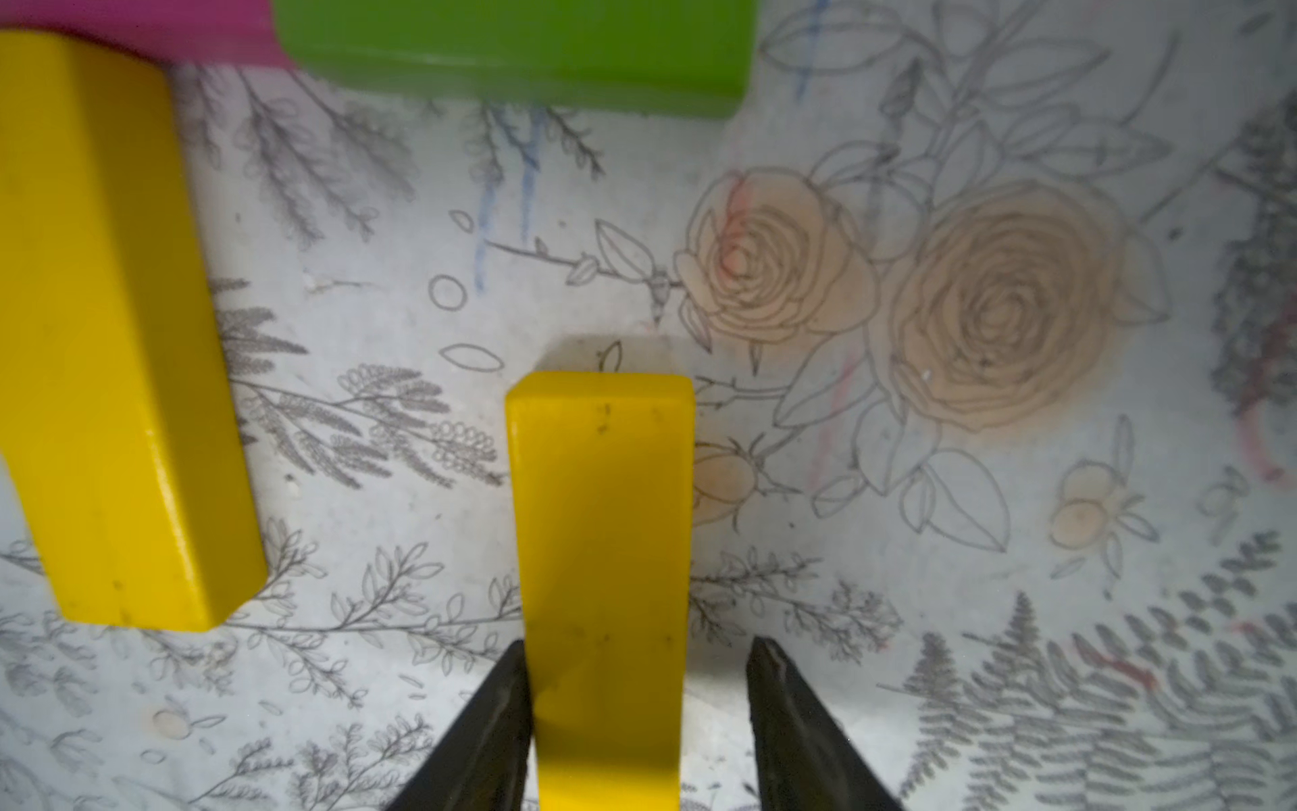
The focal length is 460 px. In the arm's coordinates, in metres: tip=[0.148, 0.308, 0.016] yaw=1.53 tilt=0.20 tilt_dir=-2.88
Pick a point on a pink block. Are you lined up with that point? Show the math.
Pink block: at (164, 29)
Spot straight below the gripper: (645, 664)
Gap right in the picture ≈ -0.062 m
Gap up in the picture ≈ 0.103 m
Picture right, in the arm's axes = (cos(yaw), sin(yaw)) = (cos(1.53), sin(1.53)) = (0.041, 0.999)
Picture up, in the arm's axes = (-sin(yaw), cos(yaw)) = (-0.999, 0.041)
Move = gap right × picture right + gap up × picture up = -0.062 × (0.041, 0.999) + 0.103 × (-0.999, 0.041) = (-0.105, -0.058) m
Target = tip + move = (0.148, 0.308) + (-0.105, -0.058) = (0.043, 0.250) m
Distance to move = √((-0.105)² + (-0.058)²) = 0.120 m
Lined up (within 0.02 m)? 0.120 ≥ 0.02, so no
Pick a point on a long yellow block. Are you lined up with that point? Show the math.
Long yellow block: at (119, 434)
Spot straight below the gripper: (645, 664)
Gap right in the picture ≈ -0.087 m
Gap up in the picture ≈ 0.049 m
Picture right, in the arm's axes = (cos(yaw), sin(yaw)) = (cos(1.53), sin(1.53)) = (0.041, 0.999)
Picture up, in the arm's axes = (-sin(yaw), cos(yaw)) = (-0.999, 0.041)
Move = gap right × picture right + gap up × picture up = -0.087 × (0.041, 0.999) + 0.049 × (-0.999, 0.041) = (-0.053, -0.085) m
Target = tip + move = (0.148, 0.308) + (-0.053, -0.085) = (0.095, 0.223) m
Distance to move = √((-0.053)² + (-0.085)²) = 0.100 m
Lined up (within 0.02 m)? 0.100 ≥ 0.02, so no
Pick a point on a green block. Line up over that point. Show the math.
Green block: at (615, 55)
Spot straight below the gripper: (645, 664)
Gap right in the picture ≈ -0.003 m
Gap up in the picture ≈ 0.099 m
Picture right, in the arm's axes = (cos(yaw), sin(yaw)) = (cos(1.53), sin(1.53)) = (0.041, 0.999)
Picture up, in the arm's axes = (-sin(yaw), cos(yaw)) = (-0.999, 0.041)
Move = gap right × picture right + gap up × picture up = -0.003 × (0.041, 0.999) + 0.099 × (-0.999, 0.041) = (-0.099, 0.001) m
Target = tip + move = (0.148, 0.308) + (-0.099, 0.001) = (0.049, 0.309) m
Distance to move = √((-0.099)² + 0.001²) = 0.099 m
Lined up to begin with (within 0.02 m)? 0.099 ≥ 0.02, so no
